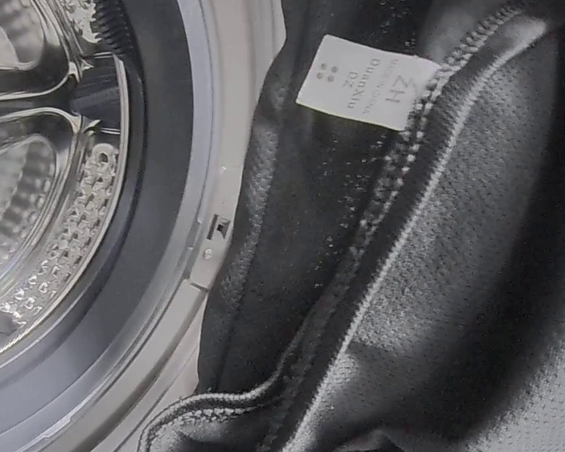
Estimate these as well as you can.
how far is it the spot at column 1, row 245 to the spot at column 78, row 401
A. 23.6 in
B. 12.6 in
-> B
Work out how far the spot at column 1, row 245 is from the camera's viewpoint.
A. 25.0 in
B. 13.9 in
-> B
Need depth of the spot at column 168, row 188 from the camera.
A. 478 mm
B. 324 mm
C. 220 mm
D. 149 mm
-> C
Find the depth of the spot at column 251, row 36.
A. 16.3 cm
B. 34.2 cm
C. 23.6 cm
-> C
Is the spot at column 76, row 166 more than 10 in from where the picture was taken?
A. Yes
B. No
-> A
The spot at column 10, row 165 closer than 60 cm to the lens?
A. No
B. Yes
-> B
